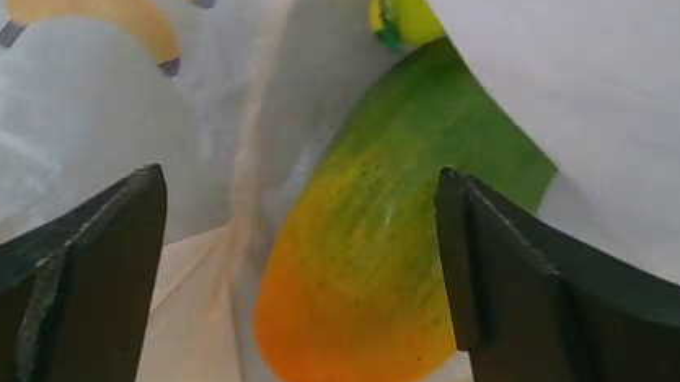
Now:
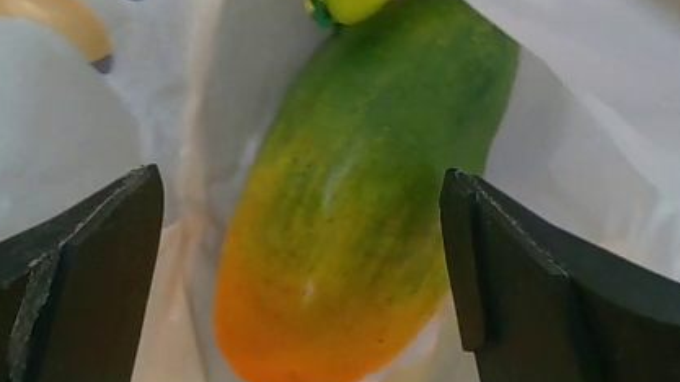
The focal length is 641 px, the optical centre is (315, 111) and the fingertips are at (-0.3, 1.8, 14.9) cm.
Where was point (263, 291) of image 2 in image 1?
[316, 294]
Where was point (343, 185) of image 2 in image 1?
[408, 203]
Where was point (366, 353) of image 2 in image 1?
[404, 368]
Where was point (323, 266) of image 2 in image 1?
[378, 279]
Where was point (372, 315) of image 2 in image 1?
[417, 334]
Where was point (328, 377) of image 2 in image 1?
out of view
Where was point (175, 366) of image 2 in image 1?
[213, 365]
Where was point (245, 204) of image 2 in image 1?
[302, 211]
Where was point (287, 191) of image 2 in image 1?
[353, 202]
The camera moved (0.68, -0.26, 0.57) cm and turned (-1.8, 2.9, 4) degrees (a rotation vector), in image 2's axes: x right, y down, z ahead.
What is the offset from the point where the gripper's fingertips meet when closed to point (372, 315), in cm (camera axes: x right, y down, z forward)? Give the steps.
Same point in image 1: (417, 334)
Lens distortion: small
Corrected for the turn = (417, 334) rotated by (1.8, -2.9, -4) degrees = (397, 304)
Parallax in x = 397 − 372 = 25 px
Pixels from centre = 397 − 315 = 82 px
Depth = (focal length × move right − pixels from centre × move ahead) / parallax = (641 × 0.68 − 82 × 0.57) / 25 = (435.88 − 46.74) / 25 = 389.14 / 25 = 15.6 cm
Right of the camera = (x − centre x) × depth / focal length = (372 − 315) × 15.6 / 641 = 1.4 cm
Down from the camera = (y − centre y) × depth / focal length = (315 − 111) × 15.6 / 641 = 5.0 cm
From the fingertips = (right, down, depth) − fingertips = (1.4, 5.0, 15.6) − (-0.3, 1.8, 14.9) = (1.7, 3.2, 0.7) cm
Between the fingers? no
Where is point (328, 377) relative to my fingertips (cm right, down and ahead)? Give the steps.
Same point in image 1: out of view, so can't triangulate
Estimated depth ≈ 16.4 cm
Right of the camera = (x − centre x) × depth / focal length = (328 − 315) × 16.4 / 641 = 0.3 cm
Down from the camera = (y − centre y) × depth / focal length = (377 − 111) × 16.4 / 641 = 6.8 cm
From the fingertips = (right, down, depth) − fingertips = (0.3, 6.8, 16.4) − (-0.3, 1.8, 14.9) = (0.6, 5.0, 1.5) cm
Between the fingers? no
